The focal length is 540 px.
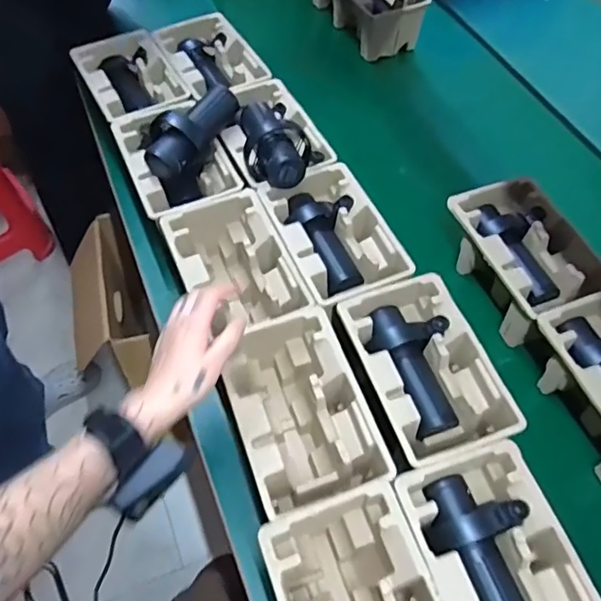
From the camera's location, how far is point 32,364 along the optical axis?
1.747 meters

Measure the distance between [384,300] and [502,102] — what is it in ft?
2.392

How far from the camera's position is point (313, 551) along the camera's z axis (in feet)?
1.957

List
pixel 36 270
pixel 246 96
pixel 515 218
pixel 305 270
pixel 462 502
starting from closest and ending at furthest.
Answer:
pixel 462 502
pixel 305 270
pixel 515 218
pixel 246 96
pixel 36 270

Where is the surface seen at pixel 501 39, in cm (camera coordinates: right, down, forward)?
(45.8, -59.4, 122.2)

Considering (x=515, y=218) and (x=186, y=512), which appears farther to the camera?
(x=186, y=512)

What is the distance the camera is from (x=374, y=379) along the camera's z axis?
62.8 cm

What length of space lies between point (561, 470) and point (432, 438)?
0.257 m

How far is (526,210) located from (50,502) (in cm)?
72.2

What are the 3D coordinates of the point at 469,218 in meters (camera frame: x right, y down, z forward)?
(0.245, -0.118, 0.778)

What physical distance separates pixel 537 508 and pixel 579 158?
2.929ft

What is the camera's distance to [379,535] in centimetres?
55.4

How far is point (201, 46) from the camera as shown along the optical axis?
40.32 inches

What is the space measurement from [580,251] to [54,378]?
1381 millimetres

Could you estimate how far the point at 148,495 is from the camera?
1.446 ft

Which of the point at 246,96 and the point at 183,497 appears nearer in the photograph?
the point at 246,96

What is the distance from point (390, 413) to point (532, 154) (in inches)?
33.84

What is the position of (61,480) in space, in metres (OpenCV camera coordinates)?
(-0.182, 0.137, 0.409)

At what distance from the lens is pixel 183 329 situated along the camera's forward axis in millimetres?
527

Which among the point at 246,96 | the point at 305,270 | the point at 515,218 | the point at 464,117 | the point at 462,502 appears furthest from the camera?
the point at 464,117

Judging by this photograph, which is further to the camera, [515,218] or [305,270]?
[515,218]

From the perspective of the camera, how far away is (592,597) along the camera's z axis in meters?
0.509

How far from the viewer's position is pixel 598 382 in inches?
24.90
